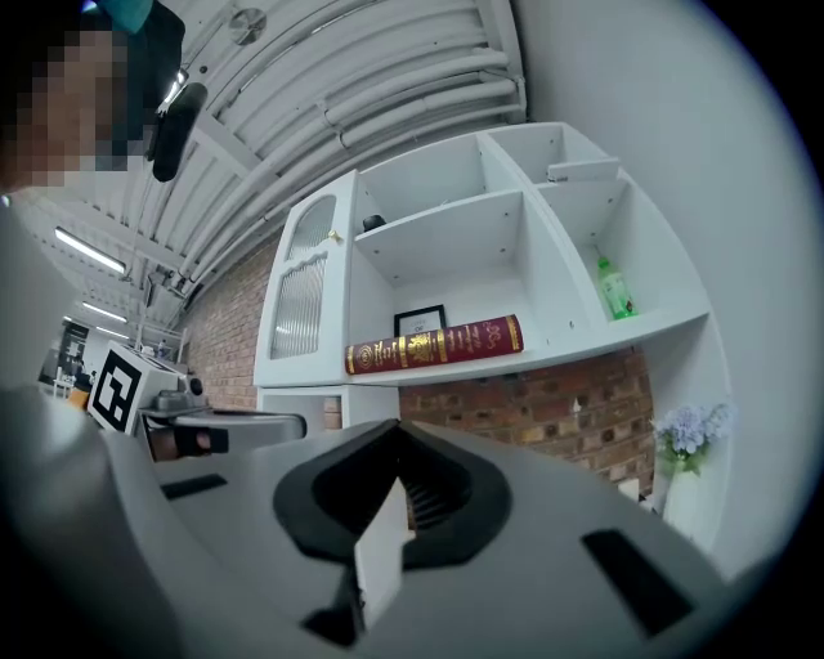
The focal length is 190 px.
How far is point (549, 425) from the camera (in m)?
0.425
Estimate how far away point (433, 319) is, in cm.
54.7
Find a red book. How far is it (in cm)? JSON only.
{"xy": [496, 337], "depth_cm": 24.1}
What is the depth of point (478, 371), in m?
0.277
